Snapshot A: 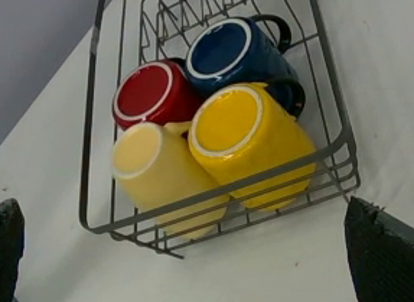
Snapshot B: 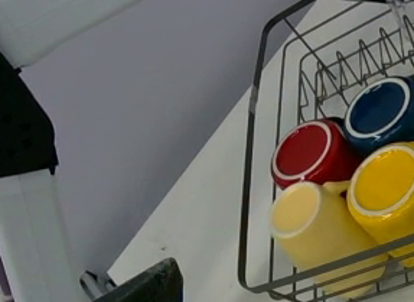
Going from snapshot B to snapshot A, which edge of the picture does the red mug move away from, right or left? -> right
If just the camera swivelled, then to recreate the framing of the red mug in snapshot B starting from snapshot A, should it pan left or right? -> left
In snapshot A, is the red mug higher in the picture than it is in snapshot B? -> yes
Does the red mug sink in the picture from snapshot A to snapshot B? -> yes
